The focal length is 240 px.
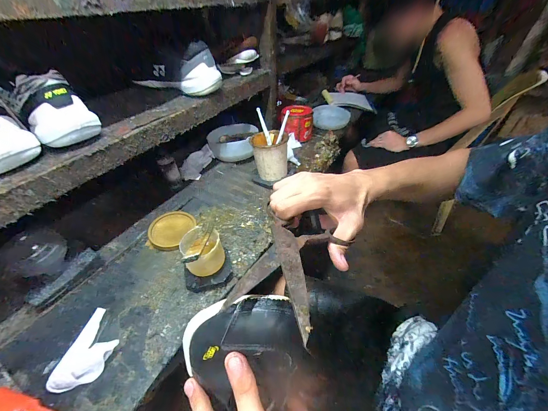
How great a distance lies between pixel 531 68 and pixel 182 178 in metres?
1.583

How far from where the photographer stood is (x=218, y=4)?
0.487 m

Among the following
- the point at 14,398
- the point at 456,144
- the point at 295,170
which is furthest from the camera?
the point at 456,144

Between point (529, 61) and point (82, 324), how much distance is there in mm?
1812

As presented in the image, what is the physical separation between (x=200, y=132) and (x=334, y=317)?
2.001 feet

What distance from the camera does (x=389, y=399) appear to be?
352 mm

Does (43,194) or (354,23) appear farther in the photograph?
(354,23)

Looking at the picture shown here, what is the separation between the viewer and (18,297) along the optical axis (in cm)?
39.6

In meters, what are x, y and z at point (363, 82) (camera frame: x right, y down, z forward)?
(0.454, -0.625, 1.221)

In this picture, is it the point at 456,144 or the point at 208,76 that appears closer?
the point at 208,76

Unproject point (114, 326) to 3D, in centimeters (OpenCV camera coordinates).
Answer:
(-25.0, 19.0, 37.6)

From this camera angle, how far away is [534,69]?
1.089 metres

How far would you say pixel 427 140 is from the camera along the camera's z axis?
3.069 feet

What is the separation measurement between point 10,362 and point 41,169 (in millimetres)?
278

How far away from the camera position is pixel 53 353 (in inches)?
13.72

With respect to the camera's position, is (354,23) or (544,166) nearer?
(544,166)

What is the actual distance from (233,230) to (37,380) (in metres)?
0.352

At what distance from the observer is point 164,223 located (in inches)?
20.57

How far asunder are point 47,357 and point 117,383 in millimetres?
119

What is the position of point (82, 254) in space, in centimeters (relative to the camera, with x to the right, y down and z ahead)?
(-34.9, 8.9, 43.6)

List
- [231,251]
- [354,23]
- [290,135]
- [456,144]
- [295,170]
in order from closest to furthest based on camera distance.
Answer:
[231,251] → [295,170] → [290,135] → [456,144] → [354,23]

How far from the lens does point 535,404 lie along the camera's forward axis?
0.536 feet

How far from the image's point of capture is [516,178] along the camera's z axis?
0.295 metres
